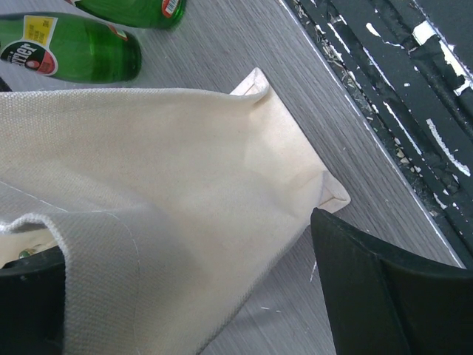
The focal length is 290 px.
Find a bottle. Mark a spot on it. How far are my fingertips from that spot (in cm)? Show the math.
Where the fingertips would meet: pixel (232, 211), depth ≈ 14.9 cm
Bottle: pixel (66, 47), depth ≈ 27.4 cm
Forward = object depth − fingertip depth = 27.4 − 14.9 = 12.5 cm
Right of the fingertips ≈ -16.0 cm
Down from the fingertips ≈ -14.2 cm
Distance = √(forward² + right² + down²) = √(12.5² + (-16.0)² + (-14.2)²) = 24.8 cm
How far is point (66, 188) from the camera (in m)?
0.12
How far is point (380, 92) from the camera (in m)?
0.23
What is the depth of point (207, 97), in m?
0.21
